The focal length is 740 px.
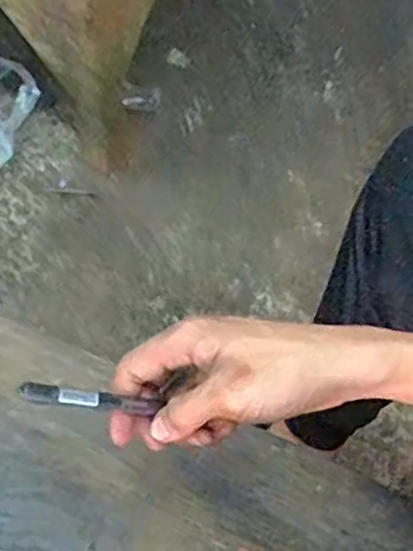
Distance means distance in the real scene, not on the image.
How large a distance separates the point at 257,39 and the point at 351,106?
0.607ft

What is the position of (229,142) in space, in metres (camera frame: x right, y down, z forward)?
(0.034, -0.195, 1.132)

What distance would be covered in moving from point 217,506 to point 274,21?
890 millimetres

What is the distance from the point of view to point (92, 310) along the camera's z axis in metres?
0.984

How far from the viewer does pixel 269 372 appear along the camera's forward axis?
1.203ft

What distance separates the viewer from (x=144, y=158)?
108.4cm

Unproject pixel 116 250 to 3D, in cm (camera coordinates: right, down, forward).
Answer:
(-12.4, -3.2, 103.2)

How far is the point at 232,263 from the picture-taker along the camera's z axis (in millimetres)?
1008

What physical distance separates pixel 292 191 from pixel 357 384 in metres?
0.732

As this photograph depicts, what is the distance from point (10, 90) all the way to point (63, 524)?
0.757 metres

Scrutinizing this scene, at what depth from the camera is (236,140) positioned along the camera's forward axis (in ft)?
3.741

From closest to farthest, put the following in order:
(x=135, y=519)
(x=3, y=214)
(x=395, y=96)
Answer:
(x=135, y=519), (x=3, y=214), (x=395, y=96)

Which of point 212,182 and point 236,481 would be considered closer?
point 236,481

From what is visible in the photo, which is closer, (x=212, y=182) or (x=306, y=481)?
(x=306, y=481)

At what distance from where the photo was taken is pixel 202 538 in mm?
560

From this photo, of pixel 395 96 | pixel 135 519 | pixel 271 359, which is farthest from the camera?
pixel 395 96

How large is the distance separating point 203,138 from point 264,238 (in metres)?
0.206

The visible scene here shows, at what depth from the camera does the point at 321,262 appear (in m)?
1.032

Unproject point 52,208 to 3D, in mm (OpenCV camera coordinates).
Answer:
(-217, -92, 1065)

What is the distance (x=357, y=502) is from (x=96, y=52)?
0.593 metres

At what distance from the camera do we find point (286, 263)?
1.008 meters

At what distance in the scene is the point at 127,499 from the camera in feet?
1.885

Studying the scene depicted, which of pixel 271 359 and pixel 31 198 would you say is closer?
pixel 271 359
